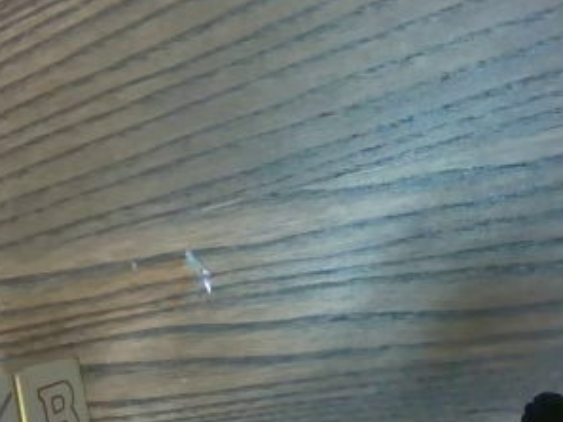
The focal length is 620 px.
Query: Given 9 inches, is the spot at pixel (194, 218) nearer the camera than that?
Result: yes
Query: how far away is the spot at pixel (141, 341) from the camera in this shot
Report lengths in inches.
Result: 7.2 inches
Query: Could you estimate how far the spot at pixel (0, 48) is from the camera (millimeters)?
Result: 204 millimeters
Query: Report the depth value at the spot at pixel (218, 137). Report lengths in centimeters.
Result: 18.3 centimeters
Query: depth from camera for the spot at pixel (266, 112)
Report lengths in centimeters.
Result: 18.0 centimeters
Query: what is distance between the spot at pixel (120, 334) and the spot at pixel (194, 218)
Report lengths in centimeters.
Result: 4.2 centimeters
